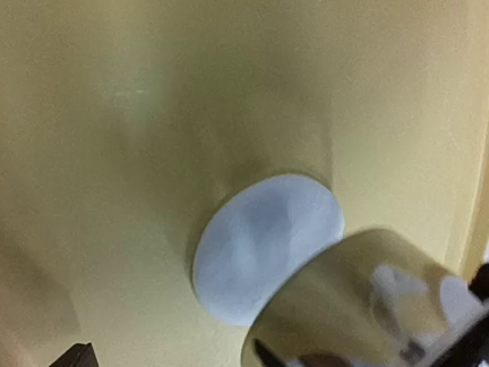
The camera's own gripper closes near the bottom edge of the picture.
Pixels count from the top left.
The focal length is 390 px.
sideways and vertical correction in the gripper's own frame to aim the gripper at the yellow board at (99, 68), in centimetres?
3.1 centimetres left, then 7.2 centimetres up
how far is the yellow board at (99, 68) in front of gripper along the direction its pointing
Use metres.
around 0.021 metres
